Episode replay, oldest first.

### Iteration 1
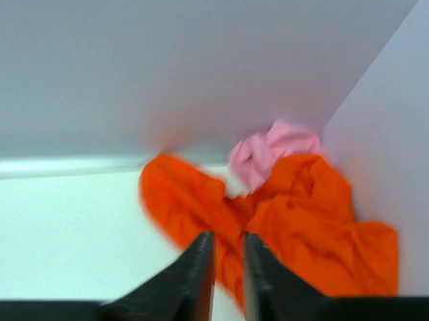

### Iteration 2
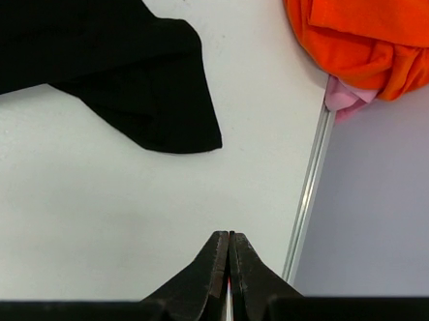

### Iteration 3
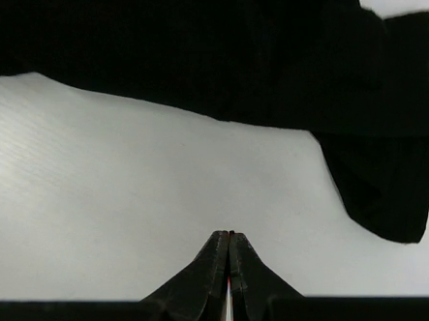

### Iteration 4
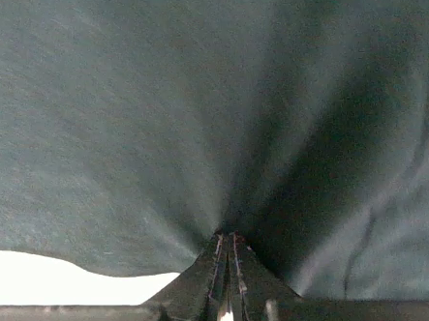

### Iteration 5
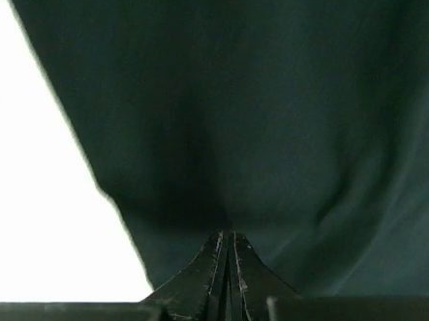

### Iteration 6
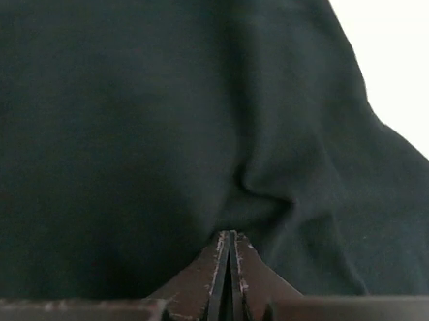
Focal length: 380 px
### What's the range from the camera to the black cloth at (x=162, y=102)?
0.143 m

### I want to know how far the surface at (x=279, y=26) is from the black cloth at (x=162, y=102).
0.060 m

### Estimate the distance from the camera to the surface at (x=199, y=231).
0.147 m

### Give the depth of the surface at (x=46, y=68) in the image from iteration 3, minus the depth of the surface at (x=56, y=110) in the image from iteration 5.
0.055 m

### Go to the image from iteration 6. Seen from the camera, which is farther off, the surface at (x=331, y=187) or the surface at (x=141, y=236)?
the surface at (x=331, y=187)

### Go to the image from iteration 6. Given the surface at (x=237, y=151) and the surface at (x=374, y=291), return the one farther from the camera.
the surface at (x=374, y=291)

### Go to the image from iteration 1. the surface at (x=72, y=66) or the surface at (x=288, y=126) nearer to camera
the surface at (x=72, y=66)

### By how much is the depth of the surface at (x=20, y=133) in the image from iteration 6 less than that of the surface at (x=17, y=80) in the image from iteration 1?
0.242 m

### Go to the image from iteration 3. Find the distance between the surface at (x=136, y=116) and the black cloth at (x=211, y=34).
0.059 m

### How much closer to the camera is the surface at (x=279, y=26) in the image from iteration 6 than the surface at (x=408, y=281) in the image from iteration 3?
0.147 m

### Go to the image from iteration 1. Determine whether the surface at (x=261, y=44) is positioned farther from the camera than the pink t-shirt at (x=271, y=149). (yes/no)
no

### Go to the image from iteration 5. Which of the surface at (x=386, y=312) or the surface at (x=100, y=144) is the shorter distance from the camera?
the surface at (x=386, y=312)

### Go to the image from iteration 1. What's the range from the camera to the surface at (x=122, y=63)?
0.369 m

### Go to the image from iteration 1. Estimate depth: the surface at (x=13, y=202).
0.476 m

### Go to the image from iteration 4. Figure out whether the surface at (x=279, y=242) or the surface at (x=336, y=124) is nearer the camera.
the surface at (x=336, y=124)

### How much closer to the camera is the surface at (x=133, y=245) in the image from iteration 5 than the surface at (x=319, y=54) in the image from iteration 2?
0.202 m

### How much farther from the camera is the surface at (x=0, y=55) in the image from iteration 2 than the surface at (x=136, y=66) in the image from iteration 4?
0.113 m

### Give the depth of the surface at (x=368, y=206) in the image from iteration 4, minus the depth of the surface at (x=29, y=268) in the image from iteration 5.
-0.022 m

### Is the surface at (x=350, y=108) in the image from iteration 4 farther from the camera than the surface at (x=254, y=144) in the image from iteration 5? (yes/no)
no

